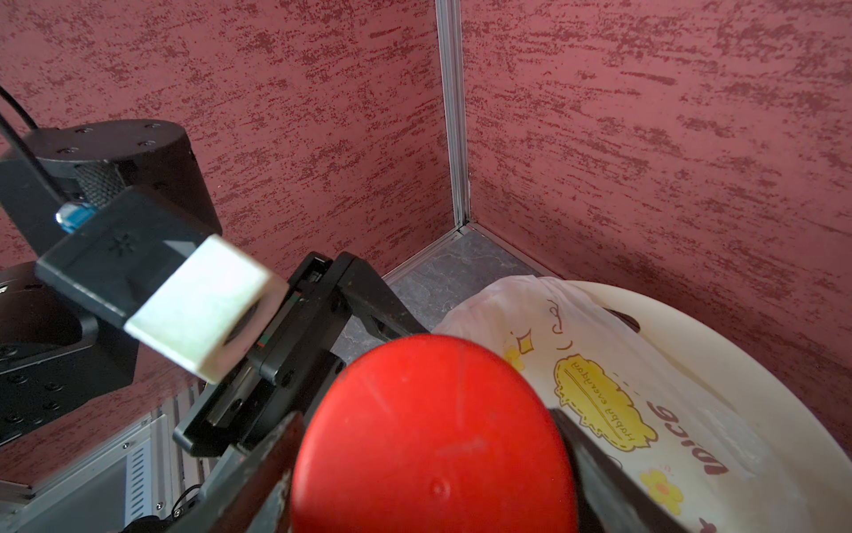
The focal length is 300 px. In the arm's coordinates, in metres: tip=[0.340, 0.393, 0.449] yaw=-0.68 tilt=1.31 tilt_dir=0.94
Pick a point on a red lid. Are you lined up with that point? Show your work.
Red lid: pixel (433, 448)
Spot straight below the gripper: (422, 431)
Error right in the image ≈ 0.008 m
Error up in the image ≈ -0.014 m
Image right, in the arm's axes = (cos(yaw), sin(yaw)) = (cos(-0.68), sin(-0.68)) = (0.778, -0.629)
Image up, in the arm's axes = (-sin(yaw), cos(yaw)) = (0.629, 0.778)
Move = error right × image right + error up × image up = 0.008 × (0.778, -0.629) + (-0.014) × (0.629, 0.778) = (-0.003, -0.016) m
New position = tip + move = (0.340, 0.393) + (-0.003, -0.016) = (0.337, 0.377) m
Distance to move = √((-0.003)² + (-0.016)²) = 0.016 m
Lined up (within 0.02 m)? 0.016 < 0.02, so yes
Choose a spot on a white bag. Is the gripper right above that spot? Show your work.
White bag: pixel (684, 447)
Spot straight below the gripper: (422, 431)
Error right in the image ≈ 0.189 m
Error up in the image ≈ 0.055 m, ignoring height (the point only appears below the landing spot because of the viewpoint)
Image right, in the arm's axes = (cos(yaw), sin(yaw)) = (cos(-0.68), sin(-0.68)) = (0.778, -0.629)
Image up, in the arm's axes = (-sin(yaw), cos(yaw)) = (0.629, 0.778)
Move = error right × image right + error up × image up = 0.189 × (0.778, -0.629) + 0.055 × (0.629, 0.778) = (0.182, -0.076) m
New position = tip + move = (0.340, 0.393) + (0.182, -0.076) = (0.522, 0.317) m
Distance to move = √(0.182² + (-0.076)²) = 0.197 m
Lined up (within 0.02 m)? 0.197 ≥ 0.02, so no
